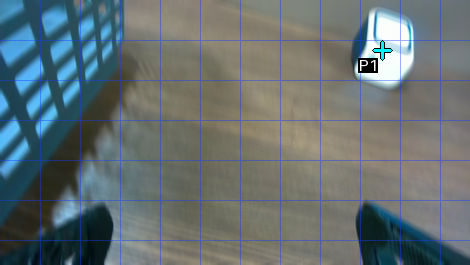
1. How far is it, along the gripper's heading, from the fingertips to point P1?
0.37 m
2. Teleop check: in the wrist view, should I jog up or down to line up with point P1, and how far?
up by 0.02 m
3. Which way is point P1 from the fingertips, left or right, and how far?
right by 0.26 m
